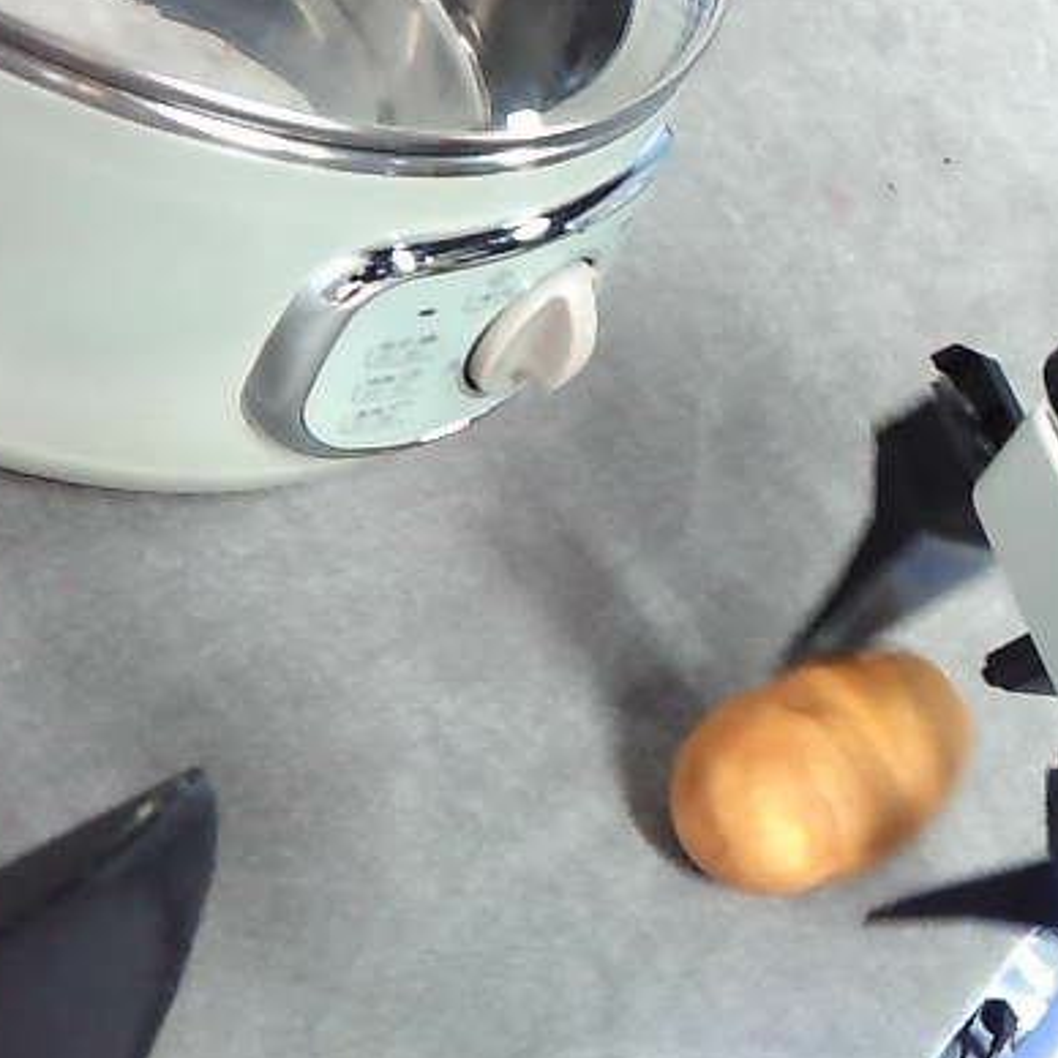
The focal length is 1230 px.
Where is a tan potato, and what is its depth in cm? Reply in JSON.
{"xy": [827, 762], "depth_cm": 32.8}
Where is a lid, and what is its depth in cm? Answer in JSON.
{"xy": [415, 25], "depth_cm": 38.3}
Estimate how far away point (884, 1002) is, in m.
0.355
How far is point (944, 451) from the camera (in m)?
0.282
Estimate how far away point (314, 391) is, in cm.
26.1
